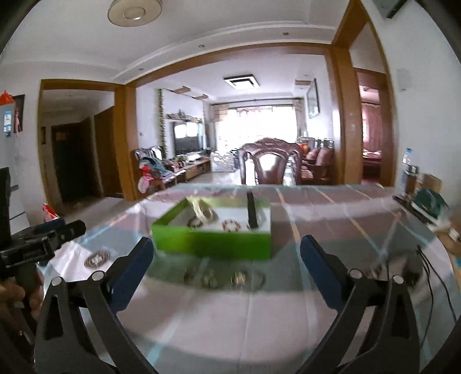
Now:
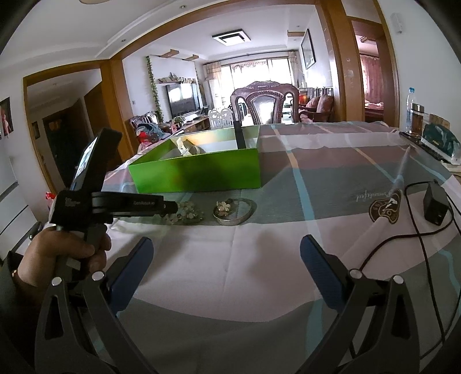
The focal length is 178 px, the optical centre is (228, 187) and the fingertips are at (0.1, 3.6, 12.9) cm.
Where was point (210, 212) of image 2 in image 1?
[228, 280]
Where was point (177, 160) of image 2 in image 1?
[197, 230]
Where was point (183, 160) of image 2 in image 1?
[203, 232]
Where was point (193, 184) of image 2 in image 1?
[210, 251]
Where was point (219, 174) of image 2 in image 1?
[234, 248]
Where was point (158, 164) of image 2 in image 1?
[179, 230]
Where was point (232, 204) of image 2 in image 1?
[247, 275]
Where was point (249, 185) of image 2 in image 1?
[259, 257]
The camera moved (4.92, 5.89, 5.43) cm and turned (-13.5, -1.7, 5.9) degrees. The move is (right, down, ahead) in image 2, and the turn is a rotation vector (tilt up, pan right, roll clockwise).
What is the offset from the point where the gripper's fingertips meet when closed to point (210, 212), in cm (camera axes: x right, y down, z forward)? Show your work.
Same point in image 1: (228, 280)
Lens distortion: large, but it has little effect on this depth
Without the rotation = (228, 280) rotated by (13.5, 1.7, -5.9) degrees = (240, 231)
Disparity in x = 240 - 210 = 30 px
Pixels from centre = 240 - 228 = 12 px
Depth = (focal length · move right - pixels from centre · move ahead) / disparity = (178 · 4.92 - 12 · 5.43) / 30 = (875.76 - 65.16) / 30 = 810.6 / 30 = 27.0 cm
Right of the camera = (x - centre x) · depth / focal length = (210 - 228) · 27.0 / 178 = -2.7 cm
Down from the camera = (y - centre y) · depth / focal length = (212 - 187) · 27.0 / 178 = 3.8 cm
From the fingertips = (right, down, depth) - fingertips = (-2.7, 3.8, 27.0) - (0.1, 3.6, 12.9) = (-2.8, 0.2, 14.1) cm
Would the fingertips close on that exact spot? no
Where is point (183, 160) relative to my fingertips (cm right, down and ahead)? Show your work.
Same point in image 1: (203, 232)
Lens distortion: too large to triangulate
Depth ≈ 30.5 cm
Right of the camera ≈ -7.9 cm
Down from the camera ≈ -4.7 cm
From the fingertips = (right, down, depth) - fingertips = (-7.9, -4.7, 30.5) - (0.1, 3.6, 12.9) = (-8.0, -8.3, 17.6) cm
Would the fingertips close on that exact spot? no
